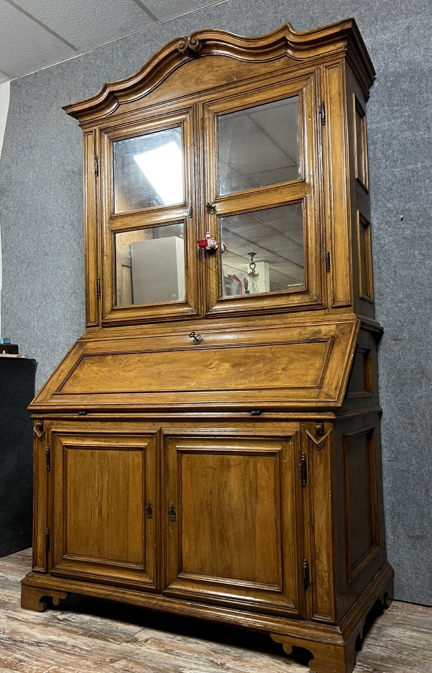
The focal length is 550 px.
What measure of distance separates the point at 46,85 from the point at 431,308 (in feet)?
7.76

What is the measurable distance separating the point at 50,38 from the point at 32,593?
2.57 m

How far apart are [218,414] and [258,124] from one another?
3.45 feet

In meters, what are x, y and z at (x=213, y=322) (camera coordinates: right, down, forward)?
(-0.01, -0.05, 2.00)

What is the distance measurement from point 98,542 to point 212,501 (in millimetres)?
455

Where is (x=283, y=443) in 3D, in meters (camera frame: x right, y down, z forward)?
(0.19, 0.31, 1.58)

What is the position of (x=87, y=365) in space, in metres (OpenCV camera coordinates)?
(-0.49, 0.11, 2.09)

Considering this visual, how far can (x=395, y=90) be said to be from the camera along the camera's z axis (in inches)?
83.4

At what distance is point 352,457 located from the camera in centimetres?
172

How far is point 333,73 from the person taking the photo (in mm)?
1854

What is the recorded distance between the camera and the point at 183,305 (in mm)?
2070

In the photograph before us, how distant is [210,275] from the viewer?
80.0 inches

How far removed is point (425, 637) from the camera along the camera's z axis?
168 centimetres

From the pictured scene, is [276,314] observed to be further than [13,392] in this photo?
No

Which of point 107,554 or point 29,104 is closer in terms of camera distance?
point 107,554

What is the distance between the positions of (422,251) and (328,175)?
0.48m

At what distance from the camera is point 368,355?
196 centimetres

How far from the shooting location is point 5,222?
10.2ft

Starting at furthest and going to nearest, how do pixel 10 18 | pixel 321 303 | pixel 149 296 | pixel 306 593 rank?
pixel 10 18
pixel 149 296
pixel 321 303
pixel 306 593

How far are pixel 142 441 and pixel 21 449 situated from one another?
1.17 metres

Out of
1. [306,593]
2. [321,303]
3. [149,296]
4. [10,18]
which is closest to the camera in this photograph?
[306,593]

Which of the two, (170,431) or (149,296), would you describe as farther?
(149,296)

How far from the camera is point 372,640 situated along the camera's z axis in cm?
167
